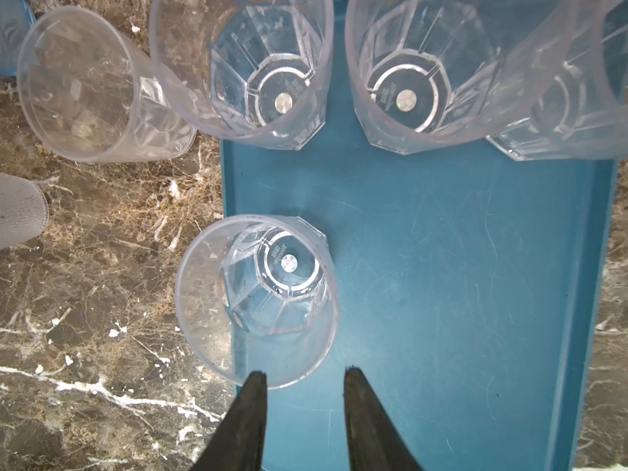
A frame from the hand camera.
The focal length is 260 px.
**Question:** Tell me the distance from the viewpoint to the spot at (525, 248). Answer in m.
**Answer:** roughly 0.199 m

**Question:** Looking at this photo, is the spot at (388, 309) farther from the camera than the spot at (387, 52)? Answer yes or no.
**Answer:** yes

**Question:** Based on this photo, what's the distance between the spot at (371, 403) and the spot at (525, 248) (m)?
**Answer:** roughly 0.188 m

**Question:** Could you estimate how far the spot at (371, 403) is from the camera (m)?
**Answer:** roughly 0.077 m

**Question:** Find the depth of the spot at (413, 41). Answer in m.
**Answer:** roughly 0.173 m

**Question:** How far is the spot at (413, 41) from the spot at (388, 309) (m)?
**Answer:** roughly 0.178 m

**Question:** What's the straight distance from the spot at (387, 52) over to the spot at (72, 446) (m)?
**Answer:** roughly 0.460 m

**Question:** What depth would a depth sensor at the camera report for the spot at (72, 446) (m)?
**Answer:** roughly 0.276 m

